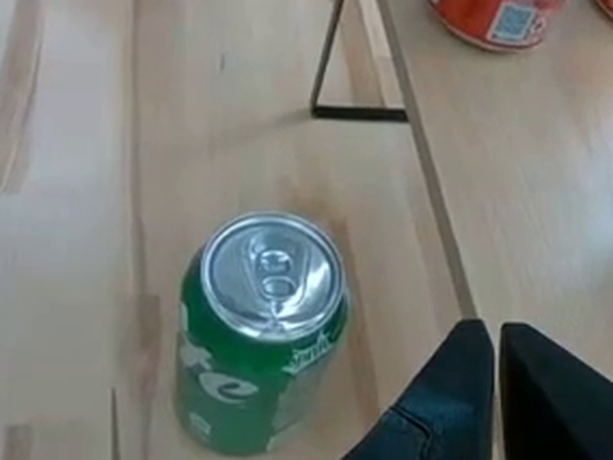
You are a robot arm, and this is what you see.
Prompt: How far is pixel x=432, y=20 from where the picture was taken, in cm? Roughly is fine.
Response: 33 cm

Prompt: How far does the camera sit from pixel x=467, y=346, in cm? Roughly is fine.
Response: 9 cm

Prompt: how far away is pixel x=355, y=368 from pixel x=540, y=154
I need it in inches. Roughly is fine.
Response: 6 in

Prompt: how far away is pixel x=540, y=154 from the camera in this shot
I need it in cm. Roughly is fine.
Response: 29 cm

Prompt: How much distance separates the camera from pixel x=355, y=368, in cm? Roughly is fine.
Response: 38 cm

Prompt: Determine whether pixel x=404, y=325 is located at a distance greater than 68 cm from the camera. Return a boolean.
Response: false

